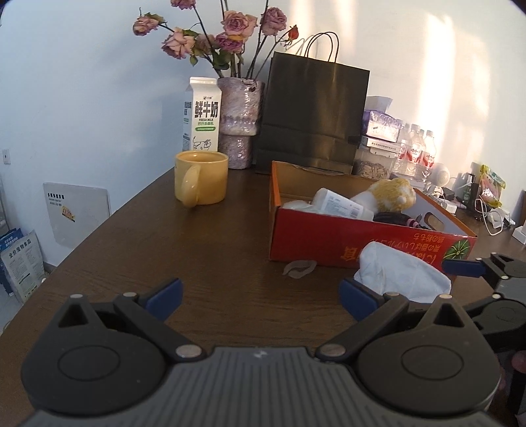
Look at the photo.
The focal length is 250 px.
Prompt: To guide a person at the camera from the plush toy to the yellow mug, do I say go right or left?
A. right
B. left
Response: B. left

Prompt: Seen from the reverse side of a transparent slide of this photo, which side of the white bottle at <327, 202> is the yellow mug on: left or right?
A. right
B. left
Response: A. right

